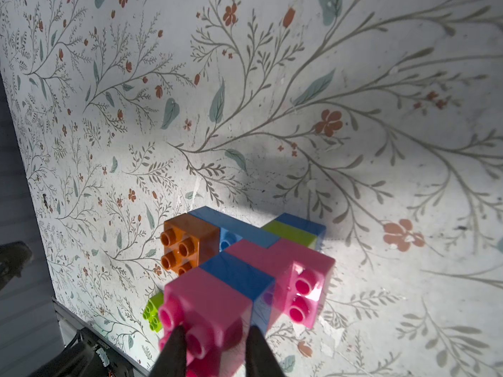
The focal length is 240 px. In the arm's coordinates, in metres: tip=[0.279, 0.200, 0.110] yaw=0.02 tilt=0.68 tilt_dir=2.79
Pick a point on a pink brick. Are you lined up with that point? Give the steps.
Pink brick: pixel (203, 307)
Spot straight below the gripper: (221, 338)
Gap right in the image ~ -0.004 m
Gap up in the image ~ 0.015 m
Image right, in the arm's axes = (cos(yaw), sin(yaw)) = (cos(0.02), sin(0.02)) = (1.000, 0.020)
Image up, in the arm's axes = (-sin(yaw), cos(yaw)) = (-0.020, 1.000)
Move = gap right * image right + gap up * image up = -0.004 * (1.000, 0.020) + 0.015 * (-0.020, 1.000) = (-0.004, 0.015) m
Goal = tip + move = (0.279, 0.200) + (-0.004, 0.015) = (0.275, 0.215) m
Distance to move = sqrt((-0.004)**2 + 0.015**2) = 0.016 m
Lined up (within 0.02 m)? 0.016 < 0.02, so yes
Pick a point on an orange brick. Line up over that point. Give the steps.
Orange brick: pixel (187, 244)
Spot straight below the gripper: (221, 338)
Gap right in the image ~ -0.046 m
Gap up in the image ~ 0.017 m
Image right, in the arm's axes = (cos(yaw), sin(yaw)) = (cos(0.02), sin(0.02)) = (1.000, 0.020)
Image up, in the arm's axes = (-sin(yaw), cos(yaw)) = (-0.020, 1.000)
Move = gap right * image right + gap up * image up = -0.046 * (1.000, 0.020) + 0.017 * (-0.020, 1.000) = (-0.046, 0.016) m
Goal = tip + move = (0.279, 0.200) + (-0.046, 0.016) = (0.233, 0.216) m
Distance to move = sqrt((-0.046)**2 + 0.016**2) = 0.049 m
Already lined up (within 0.02 m)? 0.049 >= 0.02, so no
